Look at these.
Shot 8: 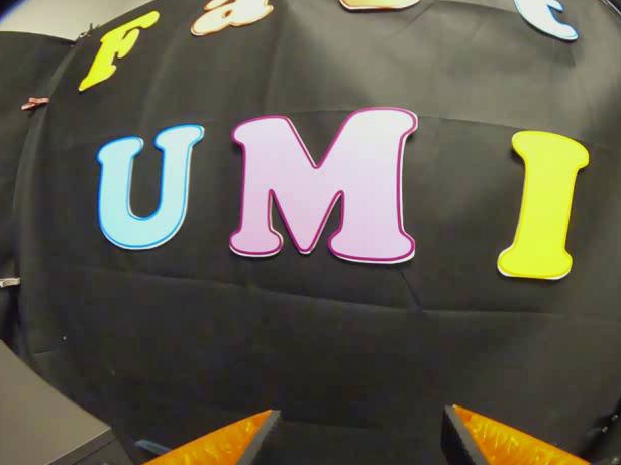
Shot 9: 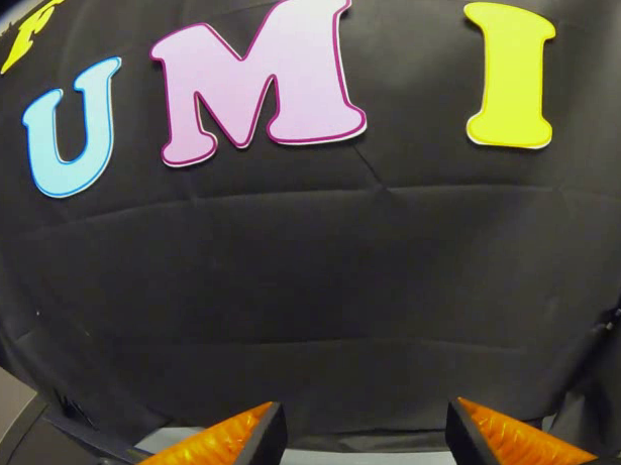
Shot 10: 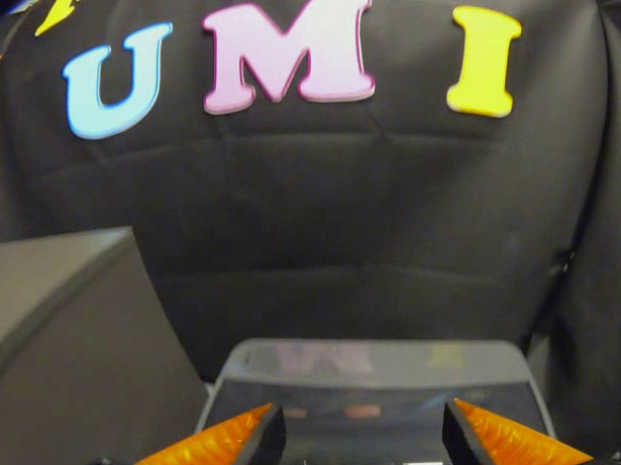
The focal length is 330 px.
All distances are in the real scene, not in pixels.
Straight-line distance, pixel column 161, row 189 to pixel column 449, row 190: 24.9 inches.
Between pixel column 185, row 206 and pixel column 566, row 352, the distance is 42.5 inches.
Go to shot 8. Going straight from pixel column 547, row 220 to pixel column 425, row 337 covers 12.7 inches.
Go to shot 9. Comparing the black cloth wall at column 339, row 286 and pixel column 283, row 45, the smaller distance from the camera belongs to pixel column 283, row 45.
